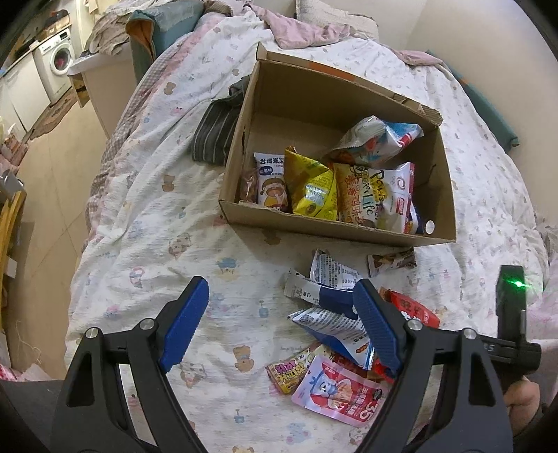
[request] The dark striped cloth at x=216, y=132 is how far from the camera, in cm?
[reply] approx. 27.0 centimeters
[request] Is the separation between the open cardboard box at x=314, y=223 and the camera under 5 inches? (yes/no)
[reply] no
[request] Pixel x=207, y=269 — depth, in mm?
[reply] approx. 213 millimeters
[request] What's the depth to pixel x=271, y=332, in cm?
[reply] approx. 20.0 centimeters
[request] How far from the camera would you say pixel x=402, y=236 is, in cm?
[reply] approx. 19.5 centimeters
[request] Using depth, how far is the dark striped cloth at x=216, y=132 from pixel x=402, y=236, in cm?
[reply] approx. 26.6 centimeters
